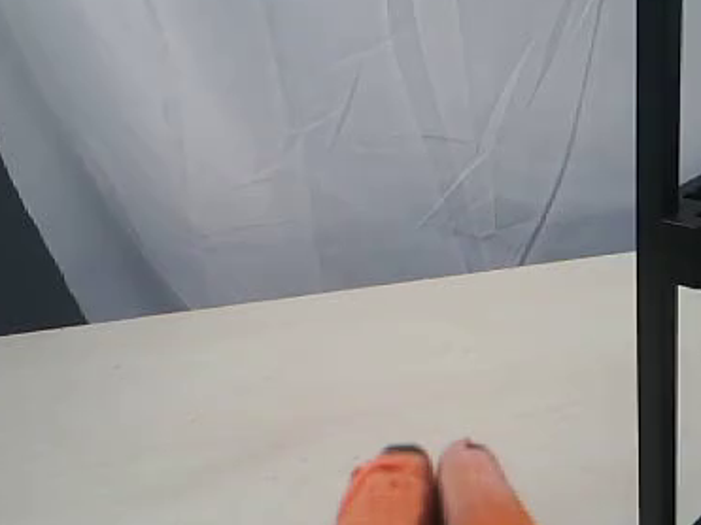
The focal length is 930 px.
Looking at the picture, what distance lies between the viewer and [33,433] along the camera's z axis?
1.916 feet

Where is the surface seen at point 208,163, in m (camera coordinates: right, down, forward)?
(-0.113, -0.079, 0.757)

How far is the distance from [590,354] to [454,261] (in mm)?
234

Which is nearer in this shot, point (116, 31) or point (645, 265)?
point (645, 265)

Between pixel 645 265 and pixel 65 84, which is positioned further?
pixel 65 84

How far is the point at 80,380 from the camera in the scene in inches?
25.28

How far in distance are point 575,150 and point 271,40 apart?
258 millimetres

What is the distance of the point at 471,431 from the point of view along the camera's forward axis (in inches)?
20.47

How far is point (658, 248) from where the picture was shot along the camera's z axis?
0.975 feet

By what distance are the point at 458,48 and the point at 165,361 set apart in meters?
0.319

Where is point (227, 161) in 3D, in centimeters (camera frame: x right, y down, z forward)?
(-9.8, -8.1, 75.6)

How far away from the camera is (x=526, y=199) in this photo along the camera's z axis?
771 mm

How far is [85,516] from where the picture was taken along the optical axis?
0.500 metres

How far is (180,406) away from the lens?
0.589 m

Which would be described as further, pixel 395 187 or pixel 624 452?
pixel 395 187

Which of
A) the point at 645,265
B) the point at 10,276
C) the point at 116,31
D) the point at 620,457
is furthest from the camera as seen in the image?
the point at 10,276

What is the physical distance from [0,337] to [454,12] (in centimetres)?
43.4

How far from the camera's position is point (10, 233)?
814 millimetres

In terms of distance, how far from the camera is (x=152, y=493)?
51.0 centimetres

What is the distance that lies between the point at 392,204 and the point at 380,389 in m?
0.236

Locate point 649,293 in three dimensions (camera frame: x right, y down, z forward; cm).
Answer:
(10.2, 1.1, 31.1)

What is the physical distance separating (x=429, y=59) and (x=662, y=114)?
45.3cm

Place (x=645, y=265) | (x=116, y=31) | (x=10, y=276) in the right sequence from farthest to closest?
(x=10, y=276)
(x=116, y=31)
(x=645, y=265)
